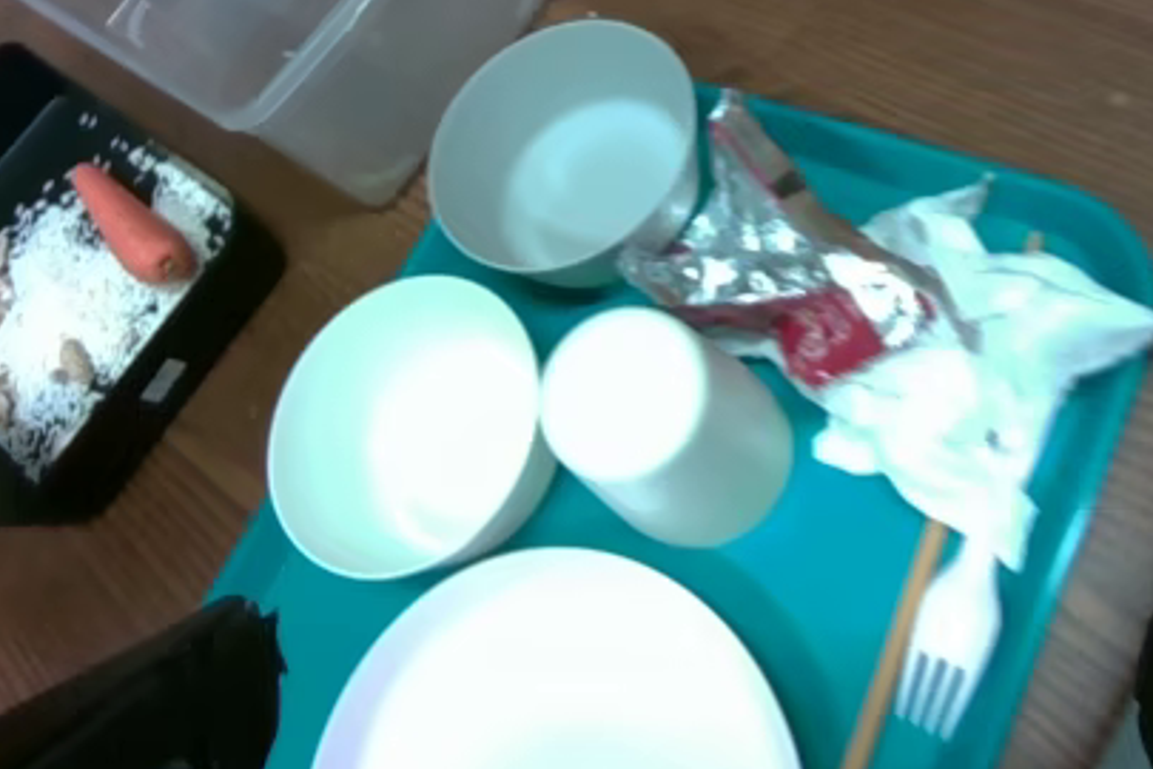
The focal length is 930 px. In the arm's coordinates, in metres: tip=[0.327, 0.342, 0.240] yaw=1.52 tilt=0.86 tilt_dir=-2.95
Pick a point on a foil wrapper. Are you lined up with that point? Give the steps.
Foil wrapper: at (784, 271)
Going straight down, the gripper lands at: (904, 686)
Gap right in the picture ≈ -0.027 m
Gap up in the picture ≈ 0.131 m
Picture right, in the arm's axes = (cos(yaw), sin(yaw)) = (cos(1.52), sin(1.52)) = (0.051, 0.999)
Picture up, in the arm's axes = (-sin(yaw), cos(yaw)) = (-0.999, 0.051)
Move = gap right × picture right + gap up × picture up = -0.027 × (0.051, 0.999) + 0.131 × (-0.999, 0.051) = (-0.132, -0.020) m
New position = tip + move = (0.327, 0.342) + (-0.132, -0.020) = (0.195, 0.322) m
Distance to move = √((-0.132)² + (-0.020)²) = 0.134 m
Lined up (within 0.02 m)? 0.134 ≥ 0.02, so no
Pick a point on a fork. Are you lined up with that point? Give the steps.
Fork: at (946, 630)
Going straight down, the gripper lands at: (904, 686)
Gap right in the picture ≈ 0.015 m
Gap up in the picture ≈ 0.017 m
Picture right, in the arm's axes = (cos(yaw), sin(yaw)) = (cos(1.52), sin(1.52)) = (0.051, 0.999)
Picture up, in the arm's axes = (-sin(yaw), cos(yaw)) = (-0.999, 0.051)
Move = gap right × picture right + gap up × picture up = 0.015 × (0.051, 0.999) + 0.017 × (-0.999, 0.051) = (-0.016, 0.016) m
New position = tip + move = (0.327, 0.342) + (-0.016, 0.016) = (0.311, 0.358) m
Distance to move = √((-0.016)² + 0.016²) = 0.023 m
Lined up (within 0.02 m)? 0.023 ≥ 0.02, so no
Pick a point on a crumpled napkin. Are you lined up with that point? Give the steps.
Crumpled napkin: at (986, 360)
Going straight down, the gripper lands at: (904, 686)
Gap right in the picture ≈ 0.037 m
Gap up in the picture ≈ 0.102 m
Picture right, in the arm's axes = (cos(yaw), sin(yaw)) = (cos(1.52), sin(1.52)) = (0.051, 0.999)
Picture up, in the arm's axes = (-sin(yaw), cos(yaw)) = (-0.999, 0.051)
Move = gap right × picture right + gap up × picture up = 0.037 × (0.051, 0.999) + 0.102 × (-0.999, 0.051) = (-0.100, 0.042) m
New position = tip + move = (0.327, 0.342) + (-0.100, 0.042) = (0.227, 0.384) m
Distance to move = √((-0.100)² + 0.042²) = 0.108 m
Lined up (within 0.02 m)? 0.108 ≥ 0.02, so no
